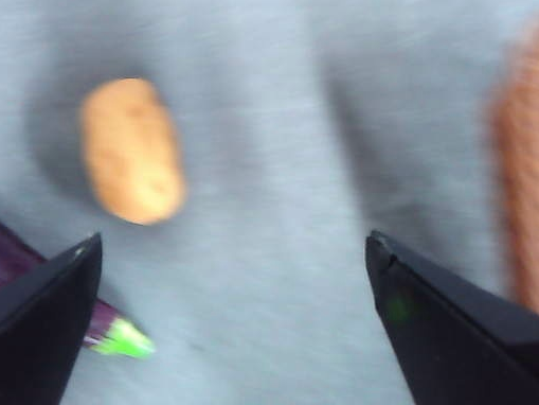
Query: Quick one, camera's view: which side of the tan potato at (133, 152) is closer to the gripper, right or left? Answer in JSON.
Result: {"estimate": "right"}
Query: If the tan potato at (133, 152) were slid sideways to the nearer side edge of the photo, which edge would it reach, right or left? Answer in JSON.
Result: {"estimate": "left"}
